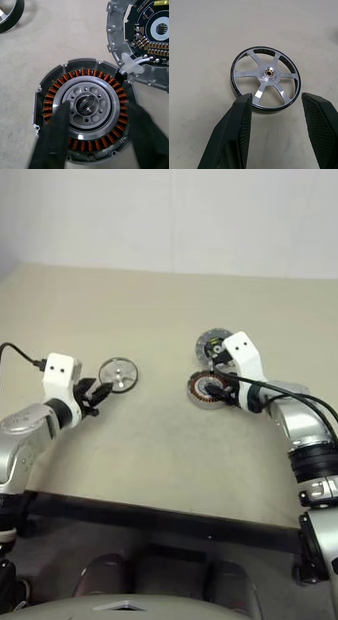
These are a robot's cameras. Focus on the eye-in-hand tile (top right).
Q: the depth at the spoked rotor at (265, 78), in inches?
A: 5.8 inches or so.
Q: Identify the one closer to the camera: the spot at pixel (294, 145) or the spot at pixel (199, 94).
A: Going with the spot at pixel (294, 145).
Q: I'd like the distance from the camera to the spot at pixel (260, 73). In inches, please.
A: Its depth is about 5.9 inches.
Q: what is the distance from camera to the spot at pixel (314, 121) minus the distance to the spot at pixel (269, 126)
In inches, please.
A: Estimated -2.3 inches.
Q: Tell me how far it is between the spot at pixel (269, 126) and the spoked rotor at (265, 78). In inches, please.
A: My estimate is 2.0 inches.
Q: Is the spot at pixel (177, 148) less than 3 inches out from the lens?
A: nope
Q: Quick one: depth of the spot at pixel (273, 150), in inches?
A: It's 4.7 inches away.
